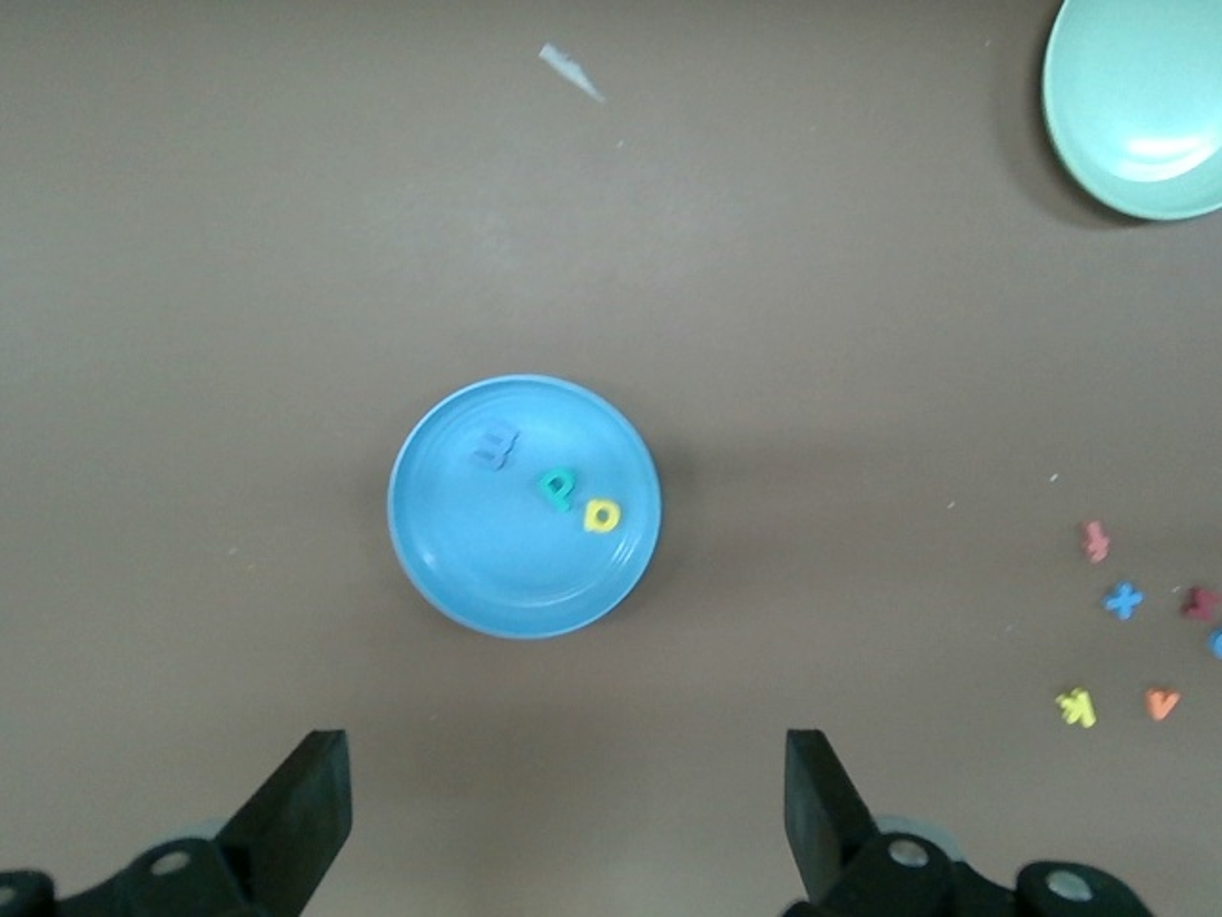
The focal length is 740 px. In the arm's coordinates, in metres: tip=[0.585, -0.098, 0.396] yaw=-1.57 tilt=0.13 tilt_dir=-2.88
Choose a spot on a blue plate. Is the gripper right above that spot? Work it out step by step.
Blue plate: at (524, 501)
Where the gripper would land: (584, 436)
Gap right in the picture ≈ -0.047 m
Gap up in the picture ≈ -0.048 m
Picture right, in the arm's axes = (cos(yaw), sin(yaw)) = (cos(-1.57), sin(-1.57)) = (0.001, -1.000)
Picture up, in the arm's axes = (-sin(yaw), cos(yaw)) = (1.000, 0.001)
Move = gap right × picture right + gap up × picture up = -0.047 × (0.001, -1.000) + (-0.048) × (1.000, 0.001) = (-0.048, 0.047) m
New position = tip + move = (0.585, -0.098) + (-0.048, 0.047) = (0.537, -0.051) m
Distance to move = √((-0.048)² + 0.047²) = 0.067 m
Lined up (within 0.02 m)? 0.067 ≥ 0.02, so no
